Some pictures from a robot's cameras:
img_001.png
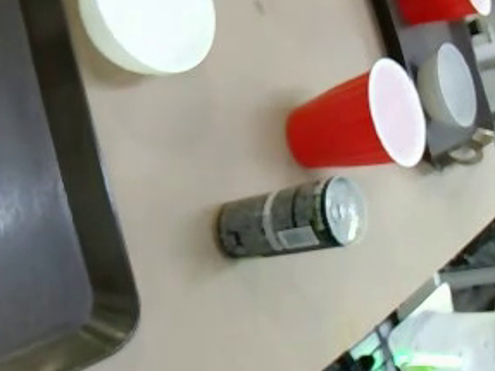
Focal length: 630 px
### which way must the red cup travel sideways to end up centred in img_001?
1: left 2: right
1

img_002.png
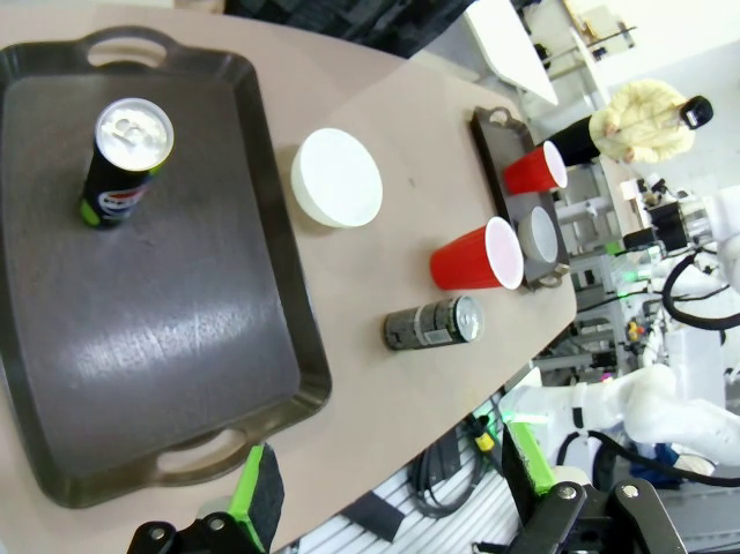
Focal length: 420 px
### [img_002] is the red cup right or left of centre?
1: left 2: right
2

